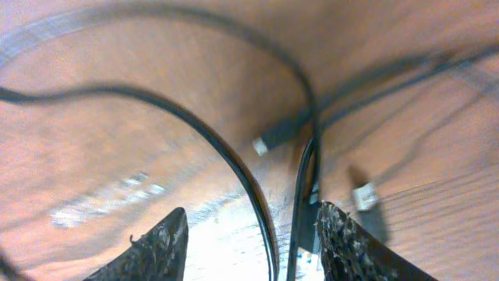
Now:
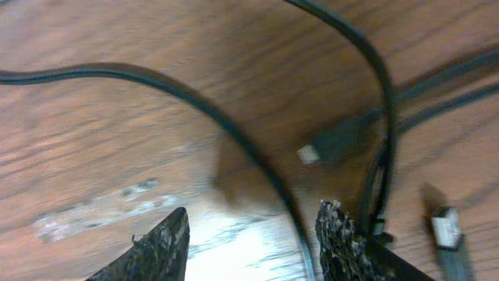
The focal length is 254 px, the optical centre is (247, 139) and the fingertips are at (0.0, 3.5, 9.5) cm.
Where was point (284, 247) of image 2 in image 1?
[247, 222]
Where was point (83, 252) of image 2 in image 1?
[89, 236]
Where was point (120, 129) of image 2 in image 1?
[117, 134]
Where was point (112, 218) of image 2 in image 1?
[112, 206]
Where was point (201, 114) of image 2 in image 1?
[181, 121]
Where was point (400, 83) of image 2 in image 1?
[322, 92]
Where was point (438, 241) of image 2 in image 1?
[358, 207]
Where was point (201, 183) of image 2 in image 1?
[182, 175]
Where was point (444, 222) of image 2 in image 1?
[359, 192]
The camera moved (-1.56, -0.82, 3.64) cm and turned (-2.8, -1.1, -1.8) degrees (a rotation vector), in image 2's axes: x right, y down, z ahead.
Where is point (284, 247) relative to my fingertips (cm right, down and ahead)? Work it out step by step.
Same point in image 1: (247, 222)
Lens distortion: small
Without the rotation = (247, 222) rotated by (2.8, 1.1, 1.8) degrees = (249, 209)
Disparity in y = 209 - 247 = -38 px
Pixels from centre = 209 - 139 = 70 px
Depth = (focal length · move down - pixels from centre · move ahead) / disparity = (254 · (-0.82) - 70 · 3.64) / (-38) = (-208.28 - 254.8) / (-38) = -463.08 / (-38) = 12.2 cm
Right of the camera = (x - centre x) · depth / focal length = (284 - 247) · 12.2 / 254 = 1.8 cm
Down from the camera = (y - centre y) · depth / focal length = (247 - 139) · 12.2 / 254 = 5.2 cm
From the fingertips = (right, down, depth) - fingertips = (1.8, 5.2, 12.2) - (0.0, 3.5, 9.5) = (1.8, 1.7, 2.7) cm
Would the fingertips close on that exact spot? no
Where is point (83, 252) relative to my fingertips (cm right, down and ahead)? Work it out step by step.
Same point in image 1: (89, 236)
Lens distortion: small
Without the rotation = (89, 236) rotated by (2.8, 1.1, 1.8) degrees = (96, 216)
Disparity in y = 216 - 252 = -36 px
Pixels from centre = 216 - 139 = 77 px
Depth = (focal length · move down - pixels from centre · move ahead) / disparity = (254 · (-0.82) - 77 · 3.64) / (-36) = (-208.28 - 280.28) / (-36) = -488.56 / (-36) = 13.6 cm
Right of the camera = (x - centre x) · depth / focal length = (83 - 247) · 13.6 / 254 = -8.8 cm
Down from the camera = (y - centre y) · depth / focal length = (252 - 139) · 13.6 / 254 = 6.1 cm
From the fingertips = (right, down, depth) - fingertips = (-8.8, 6.1, 13.6) - (0.0, 3.5, 9.5) = (-8.8, 2.6, 4.1) cm
Would the fingertips close on that exact spot? no
